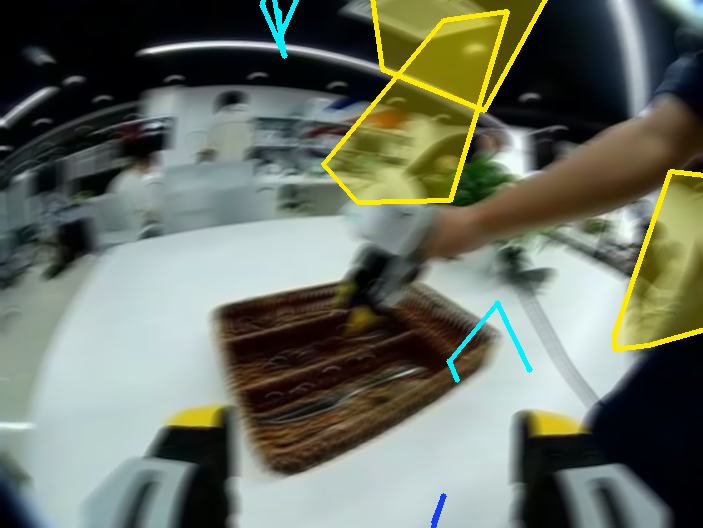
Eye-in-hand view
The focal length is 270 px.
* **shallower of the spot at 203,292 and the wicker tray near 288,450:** the wicker tray near 288,450
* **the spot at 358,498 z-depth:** 6.6 inches
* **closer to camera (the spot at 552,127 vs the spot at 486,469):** the spot at 486,469
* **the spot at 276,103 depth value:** 157.0 inches
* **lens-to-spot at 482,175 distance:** 24.8 inches
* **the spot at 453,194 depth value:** 25.4 inches
